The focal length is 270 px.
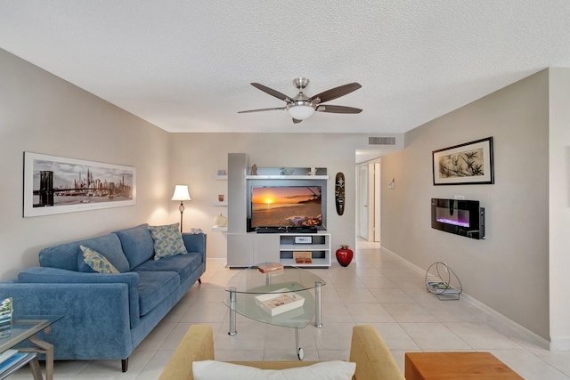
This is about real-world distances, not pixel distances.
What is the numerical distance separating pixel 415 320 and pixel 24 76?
4.45m

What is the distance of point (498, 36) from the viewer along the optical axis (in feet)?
6.37

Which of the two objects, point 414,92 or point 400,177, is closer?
point 414,92

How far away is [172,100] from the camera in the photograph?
334 cm

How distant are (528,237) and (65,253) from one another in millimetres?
4409

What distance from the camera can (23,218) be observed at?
235 cm

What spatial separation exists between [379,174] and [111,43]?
20.0 feet

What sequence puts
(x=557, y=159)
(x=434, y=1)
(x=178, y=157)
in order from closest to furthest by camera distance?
(x=434, y=1) → (x=557, y=159) → (x=178, y=157)

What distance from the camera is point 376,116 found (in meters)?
4.09

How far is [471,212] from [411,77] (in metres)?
1.82

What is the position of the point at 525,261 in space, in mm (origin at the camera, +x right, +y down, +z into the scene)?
(2381, 707, 2652)

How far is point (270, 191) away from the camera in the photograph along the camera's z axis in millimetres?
5055

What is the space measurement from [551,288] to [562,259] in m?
0.28

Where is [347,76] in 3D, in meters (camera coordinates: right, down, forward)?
(0.62, -1.12, 2.63)

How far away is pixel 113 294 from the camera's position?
6.54ft

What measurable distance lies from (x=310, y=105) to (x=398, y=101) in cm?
158

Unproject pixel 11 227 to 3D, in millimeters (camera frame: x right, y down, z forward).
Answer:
(-2300, 314, 2246)

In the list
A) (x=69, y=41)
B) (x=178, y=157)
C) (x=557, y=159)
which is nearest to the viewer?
(x=69, y=41)

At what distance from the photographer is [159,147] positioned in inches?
190

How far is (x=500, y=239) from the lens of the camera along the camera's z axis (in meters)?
2.94

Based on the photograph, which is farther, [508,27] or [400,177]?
[400,177]

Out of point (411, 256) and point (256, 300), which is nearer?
point (256, 300)

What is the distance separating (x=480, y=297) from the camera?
3.22m
